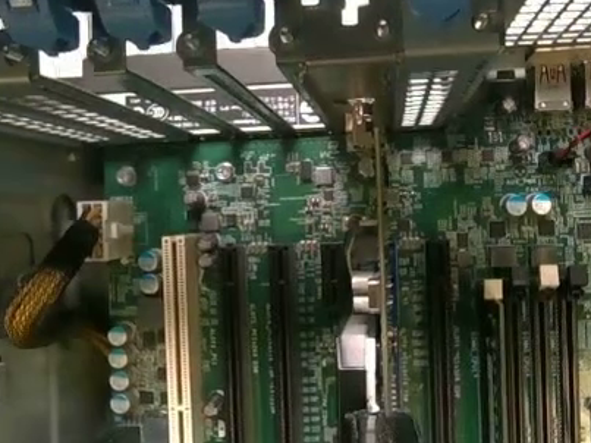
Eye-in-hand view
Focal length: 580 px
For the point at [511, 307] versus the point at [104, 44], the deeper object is the point at [511, 307].
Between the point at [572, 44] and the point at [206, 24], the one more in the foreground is the point at [206, 24].
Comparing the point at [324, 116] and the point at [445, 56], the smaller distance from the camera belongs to the point at [445, 56].
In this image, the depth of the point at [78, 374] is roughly 23.6 cm.
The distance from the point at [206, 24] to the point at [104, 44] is 2.7 cm.
